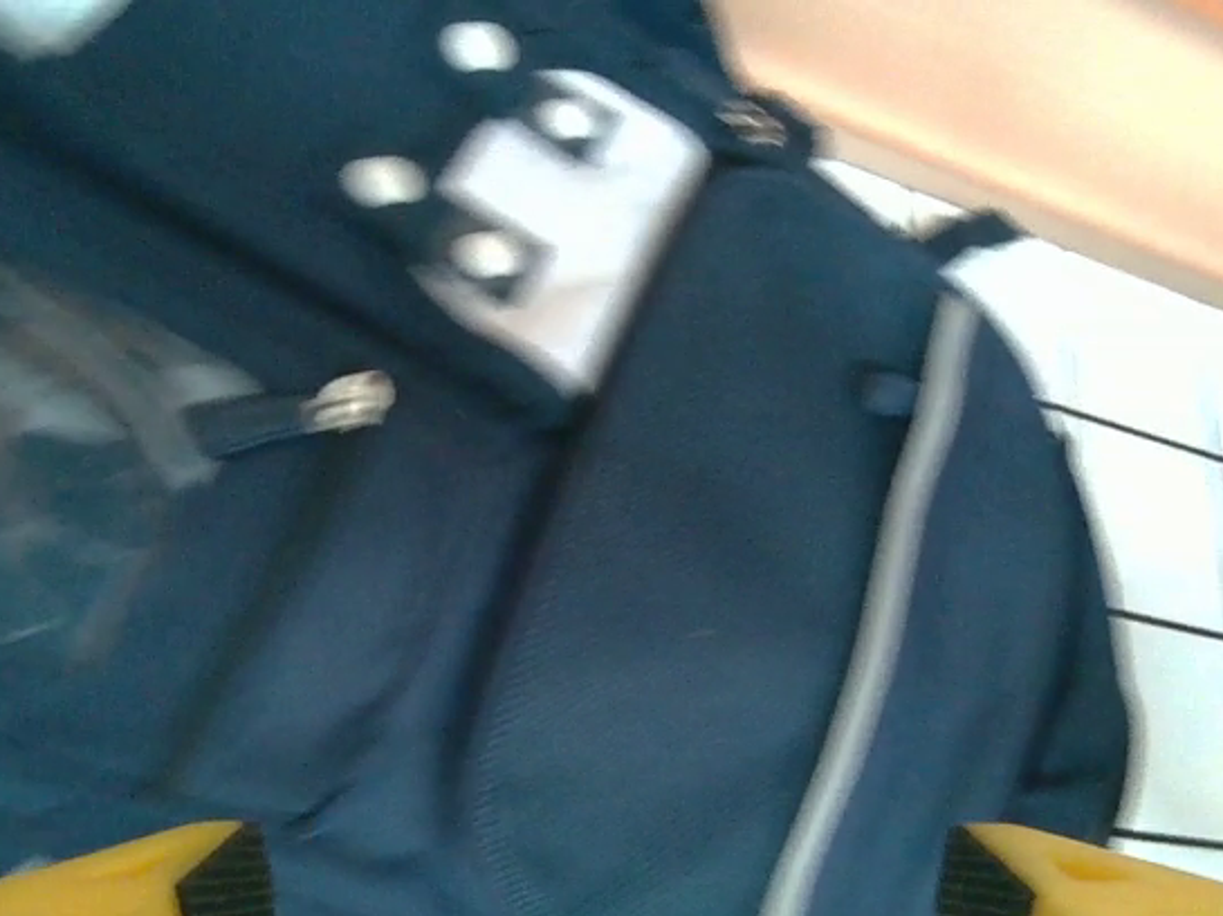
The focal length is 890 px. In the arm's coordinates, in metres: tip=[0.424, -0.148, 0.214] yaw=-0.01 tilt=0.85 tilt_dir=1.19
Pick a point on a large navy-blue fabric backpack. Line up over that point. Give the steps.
Large navy-blue fabric backpack: at (427, 461)
Spot straight below the gripper: (387, 846)
Gap right in the image ~ 0.000 m
Gap up in the image ~ 0.092 m
Image right, in the arm's axes = (cos(yaw), sin(yaw)) = (cos(-0.01), sin(-0.01)) = (1.000, -0.010)
Image up, in the arm's axes = (-sin(yaw), cos(yaw)) = (0.010, 1.000)
Move = gap right * image right + gap up * image up = 0.000 * (1.000, -0.010) + 0.092 * (0.010, 1.000) = (0.001, 0.092) m
New position = tip + move = (0.424, -0.148) + (0.001, 0.092) = (0.425, -0.056) m
Distance to move = sqrt(0.001**2 + 0.092**2) = 0.092 m
Already lined up (within 0.02 m)? 0.092 >= 0.02, so no
